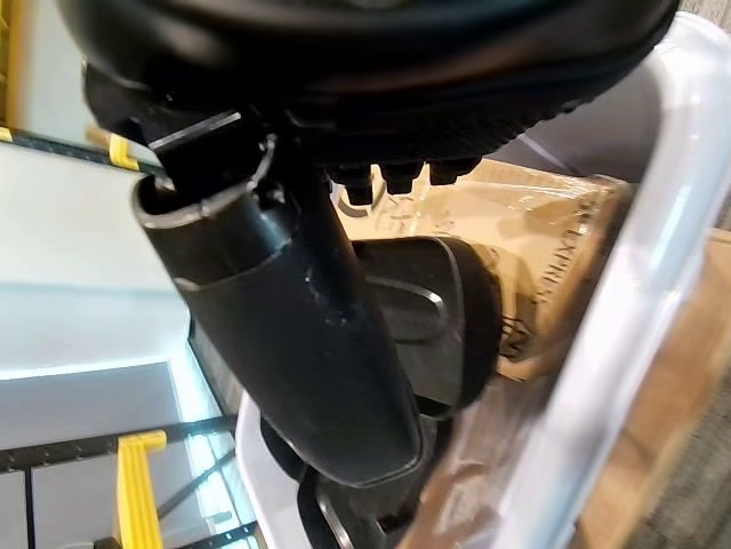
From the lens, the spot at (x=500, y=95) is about 2 inches away.
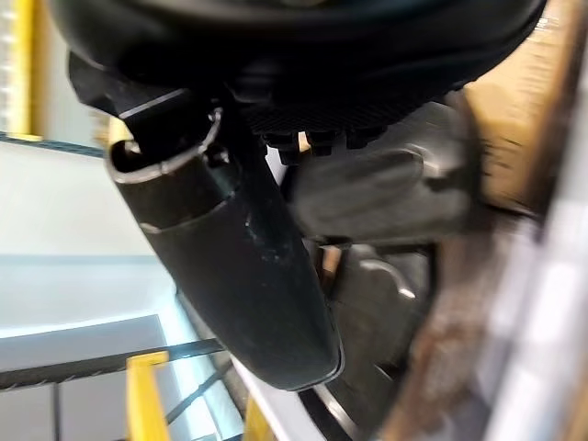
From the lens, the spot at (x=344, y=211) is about 12 inches away.
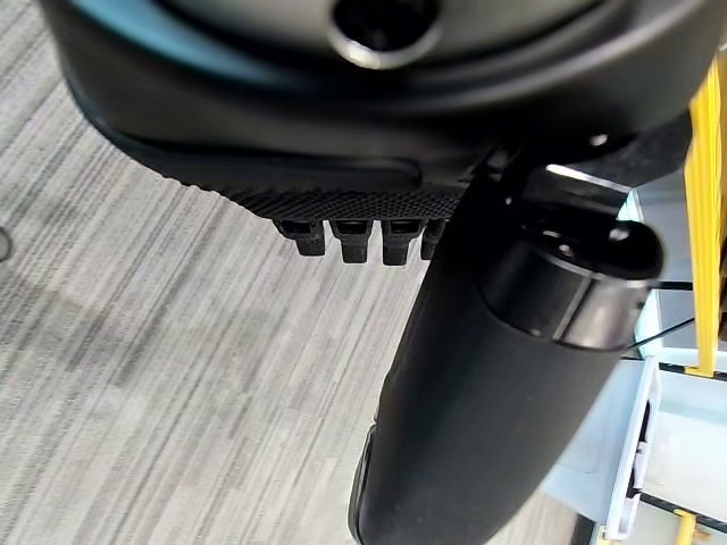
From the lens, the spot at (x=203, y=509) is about 23 inches away.
